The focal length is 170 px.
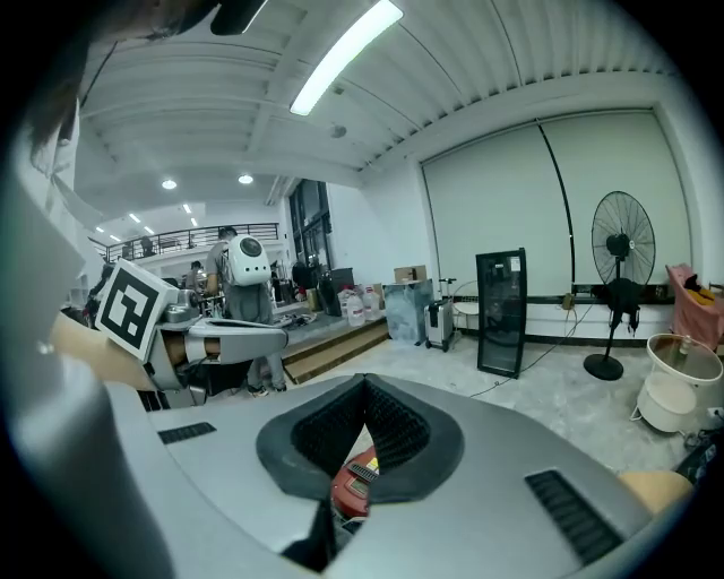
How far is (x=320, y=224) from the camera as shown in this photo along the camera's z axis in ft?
16.31

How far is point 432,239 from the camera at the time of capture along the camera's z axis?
2.38m

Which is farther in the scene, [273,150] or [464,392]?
[273,150]

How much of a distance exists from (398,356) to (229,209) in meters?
8.15

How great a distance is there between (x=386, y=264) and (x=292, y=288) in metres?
4.66

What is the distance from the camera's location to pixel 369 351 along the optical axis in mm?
2182

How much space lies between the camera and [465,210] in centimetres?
201.1

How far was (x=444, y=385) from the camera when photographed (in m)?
1.30

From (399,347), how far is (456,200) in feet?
7.15

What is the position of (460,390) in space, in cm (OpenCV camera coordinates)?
(78.0, 81.4, 118.1)

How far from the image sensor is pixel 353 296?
2752 mm

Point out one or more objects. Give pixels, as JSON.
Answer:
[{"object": "red vacuum", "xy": [355, 481]}]

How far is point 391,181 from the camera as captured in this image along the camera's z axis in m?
2.51

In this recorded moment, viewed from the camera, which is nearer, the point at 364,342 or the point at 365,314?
the point at 364,342

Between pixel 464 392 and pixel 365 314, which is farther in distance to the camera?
pixel 365 314

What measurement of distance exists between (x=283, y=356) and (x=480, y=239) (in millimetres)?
2908

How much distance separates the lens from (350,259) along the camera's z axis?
3.72m

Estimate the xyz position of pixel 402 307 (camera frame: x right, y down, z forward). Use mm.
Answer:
(474, 198, 2203)
